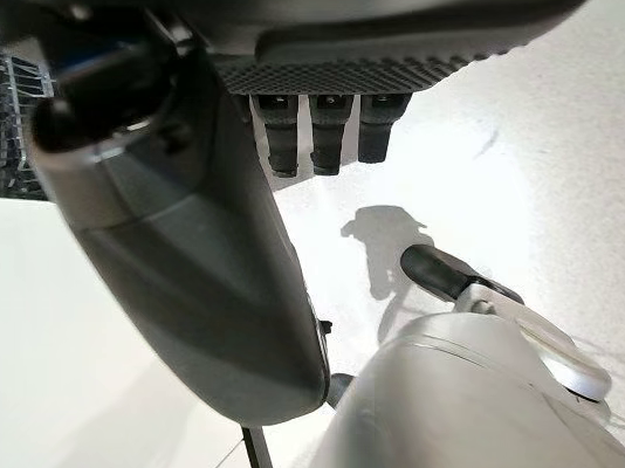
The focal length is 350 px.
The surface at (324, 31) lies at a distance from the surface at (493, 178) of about 26 inches.
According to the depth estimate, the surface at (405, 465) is 4 inches from the camera.
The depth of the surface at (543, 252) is 24 inches.
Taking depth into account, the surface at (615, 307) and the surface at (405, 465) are 26 inches apart.
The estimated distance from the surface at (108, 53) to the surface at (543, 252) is 28 inches.
